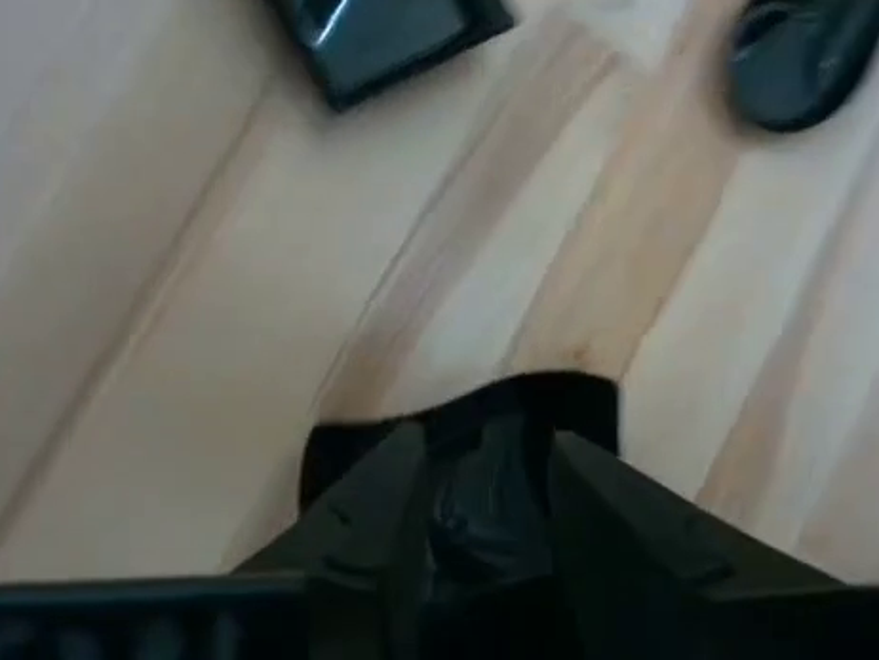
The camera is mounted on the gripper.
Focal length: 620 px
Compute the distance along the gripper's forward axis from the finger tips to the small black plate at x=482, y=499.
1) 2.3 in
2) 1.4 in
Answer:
1
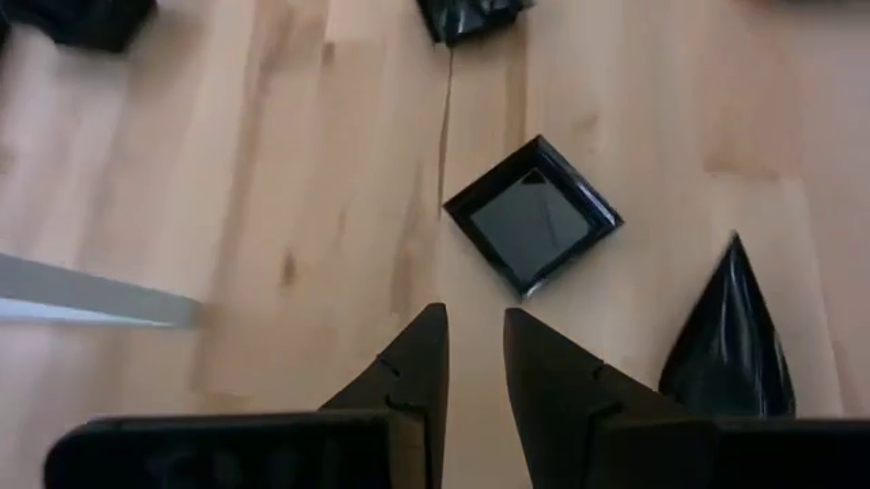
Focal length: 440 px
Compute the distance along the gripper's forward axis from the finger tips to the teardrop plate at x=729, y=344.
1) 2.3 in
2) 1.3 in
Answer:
1
